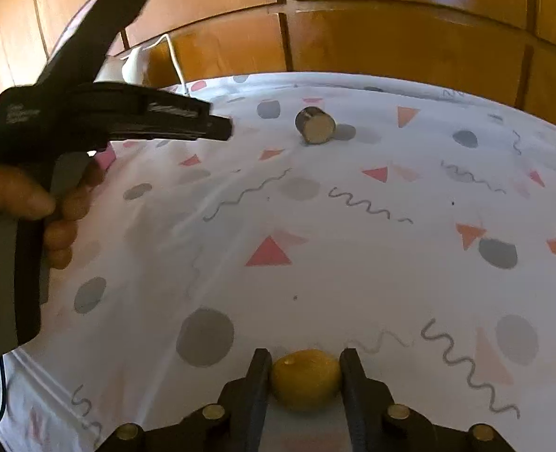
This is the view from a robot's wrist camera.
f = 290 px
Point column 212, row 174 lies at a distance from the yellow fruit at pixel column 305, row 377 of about 0.209 meters.
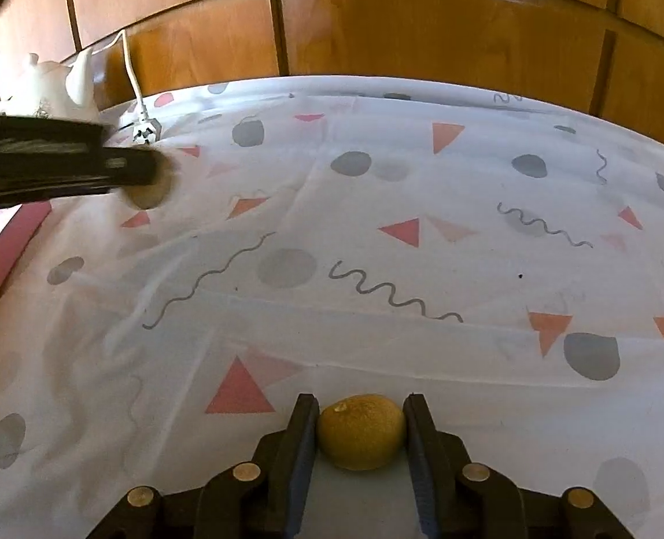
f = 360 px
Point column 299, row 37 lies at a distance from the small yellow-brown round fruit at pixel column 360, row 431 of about 0.435 meters.
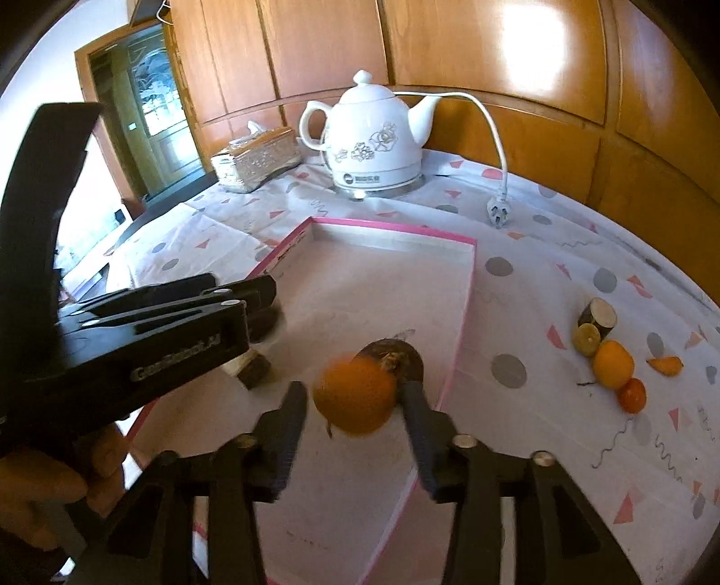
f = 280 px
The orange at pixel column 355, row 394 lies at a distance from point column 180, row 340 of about 0.067 meters.
